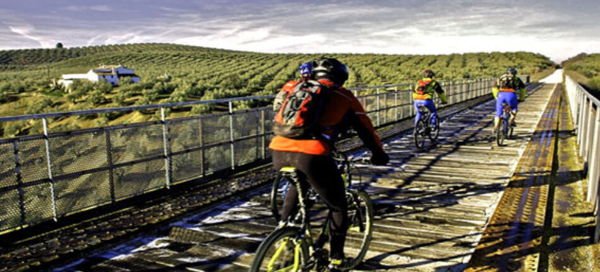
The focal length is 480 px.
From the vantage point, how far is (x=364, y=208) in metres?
4.77

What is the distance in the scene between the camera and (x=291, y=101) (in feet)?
11.2

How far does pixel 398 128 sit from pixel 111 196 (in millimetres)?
11746

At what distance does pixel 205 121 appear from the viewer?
28.4ft

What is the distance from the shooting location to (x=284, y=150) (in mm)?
3487

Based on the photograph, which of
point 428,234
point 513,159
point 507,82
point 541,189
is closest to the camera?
point 428,234

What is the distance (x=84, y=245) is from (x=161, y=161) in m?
2.63

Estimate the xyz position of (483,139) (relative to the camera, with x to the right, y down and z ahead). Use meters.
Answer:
(5.41, 0.10, 14.29)

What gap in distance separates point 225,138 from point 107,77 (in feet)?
188

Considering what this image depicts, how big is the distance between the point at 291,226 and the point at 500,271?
2.32 m

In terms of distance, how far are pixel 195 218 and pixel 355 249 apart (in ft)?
7.72

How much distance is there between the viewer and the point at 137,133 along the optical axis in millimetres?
7339

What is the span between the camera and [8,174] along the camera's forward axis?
5.55 metres

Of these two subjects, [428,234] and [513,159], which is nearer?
[428,234]

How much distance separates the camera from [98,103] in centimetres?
3863

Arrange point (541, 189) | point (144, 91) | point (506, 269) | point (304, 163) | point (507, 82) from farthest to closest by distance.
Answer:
point (144, 91), point (507, 82), point (541, 189), point (506, 269), point (304, 163)

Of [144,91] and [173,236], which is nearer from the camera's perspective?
[173,236]

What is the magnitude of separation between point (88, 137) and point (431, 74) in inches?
337

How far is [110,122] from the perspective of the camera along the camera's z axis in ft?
90.1

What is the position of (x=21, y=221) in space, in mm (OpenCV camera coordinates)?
(-3347, 1035, 5657)

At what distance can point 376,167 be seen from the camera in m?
9.88

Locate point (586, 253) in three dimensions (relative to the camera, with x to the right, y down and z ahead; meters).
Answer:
(3.02, 1.24, 5.12)
